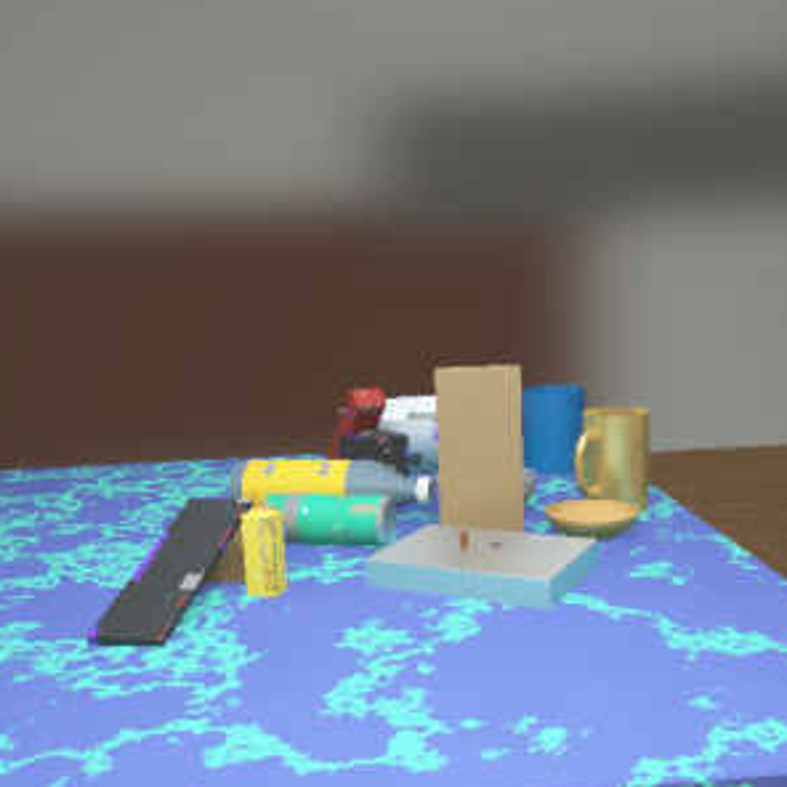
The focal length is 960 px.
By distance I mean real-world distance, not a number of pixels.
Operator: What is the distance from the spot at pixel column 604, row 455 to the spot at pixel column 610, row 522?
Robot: around 13.5 cm
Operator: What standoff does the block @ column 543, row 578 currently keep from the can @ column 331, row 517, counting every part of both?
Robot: around 3.7 cm
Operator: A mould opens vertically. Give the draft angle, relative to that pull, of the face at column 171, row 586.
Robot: around 72°
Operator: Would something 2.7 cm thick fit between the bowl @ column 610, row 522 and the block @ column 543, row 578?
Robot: yes
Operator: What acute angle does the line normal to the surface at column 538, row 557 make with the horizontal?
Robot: around 90°
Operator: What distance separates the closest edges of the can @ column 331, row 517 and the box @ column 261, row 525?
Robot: around 11.7 cm
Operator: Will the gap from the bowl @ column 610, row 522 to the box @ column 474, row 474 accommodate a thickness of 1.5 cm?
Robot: yes
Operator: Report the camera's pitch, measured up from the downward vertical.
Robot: around 83°
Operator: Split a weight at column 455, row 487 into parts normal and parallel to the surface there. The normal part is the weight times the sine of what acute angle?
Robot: around 0°
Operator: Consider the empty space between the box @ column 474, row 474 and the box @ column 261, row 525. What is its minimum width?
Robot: around 18.2 cm
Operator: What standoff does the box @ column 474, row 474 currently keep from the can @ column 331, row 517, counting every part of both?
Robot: around 4.8 cm
